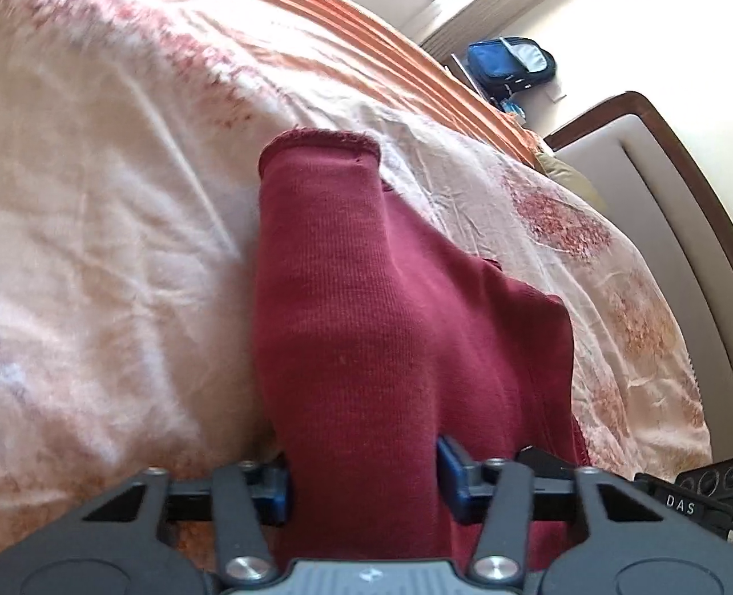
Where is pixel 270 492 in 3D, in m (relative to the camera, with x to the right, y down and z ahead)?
(-0.024, 0.048, 0.097)

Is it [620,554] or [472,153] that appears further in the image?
[472,153]

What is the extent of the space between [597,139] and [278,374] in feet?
5.96

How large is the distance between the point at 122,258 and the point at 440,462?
133 mm

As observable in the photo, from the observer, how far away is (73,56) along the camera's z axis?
0.436 ft

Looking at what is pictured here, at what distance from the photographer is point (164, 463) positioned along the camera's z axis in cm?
12.6

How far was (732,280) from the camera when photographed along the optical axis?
1.03 m

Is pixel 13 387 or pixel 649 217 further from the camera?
pixel 649 217

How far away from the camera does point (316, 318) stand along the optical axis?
0.13 meters

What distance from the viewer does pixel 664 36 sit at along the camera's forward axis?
1.34m

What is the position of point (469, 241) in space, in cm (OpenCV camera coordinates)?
(9.6, -5.3, 39.1)

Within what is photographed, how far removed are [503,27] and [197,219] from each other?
2609mm

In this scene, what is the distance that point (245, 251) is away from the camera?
0.18 meters

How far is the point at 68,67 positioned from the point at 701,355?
1.54m

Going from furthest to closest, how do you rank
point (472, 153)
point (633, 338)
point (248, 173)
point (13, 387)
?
point (633, 338) > point (472, 153) > point (248, 173) > point (13, 387)

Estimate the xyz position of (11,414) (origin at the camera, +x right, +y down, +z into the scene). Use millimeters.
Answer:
(-109, 31, 93)

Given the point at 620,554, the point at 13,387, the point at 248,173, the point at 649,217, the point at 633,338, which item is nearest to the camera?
the point at 620,554

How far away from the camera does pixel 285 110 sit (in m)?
0.22

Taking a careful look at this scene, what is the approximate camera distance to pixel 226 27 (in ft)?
1.57

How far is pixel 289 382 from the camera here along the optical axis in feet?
0.40

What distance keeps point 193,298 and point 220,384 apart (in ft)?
0.12

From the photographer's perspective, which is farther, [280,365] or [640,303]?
[640,303]
